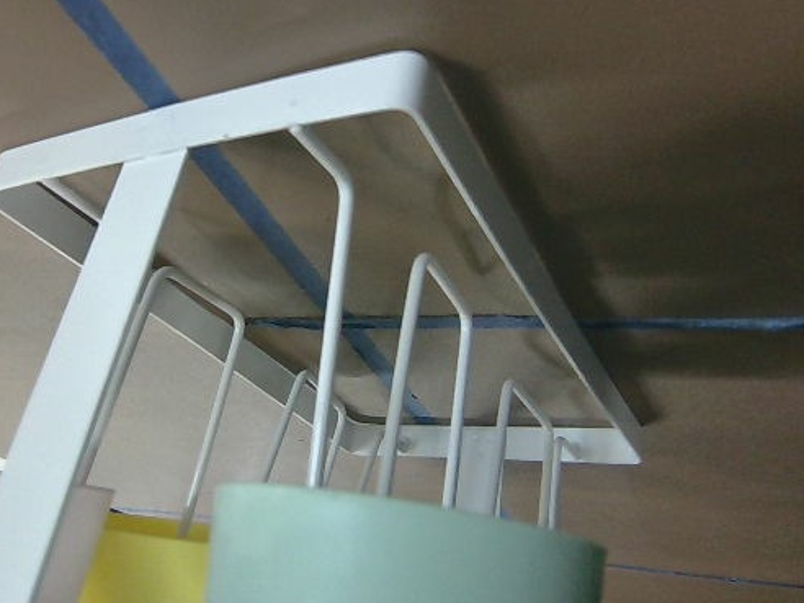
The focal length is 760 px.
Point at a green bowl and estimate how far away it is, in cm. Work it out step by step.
Pixel: (291, 544)
Opposite edges: (213, 543), (589, 543)
Size in pixels = 589 - 213 = 376 px
Actual size ≈ 6.4 cm
Distance from the camera = focal length × actual size / size in pixels = 760 × 6.4 / 376 = 12.9 cm
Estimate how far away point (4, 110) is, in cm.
19.6
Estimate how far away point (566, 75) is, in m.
0.150
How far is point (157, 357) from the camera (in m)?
0.337
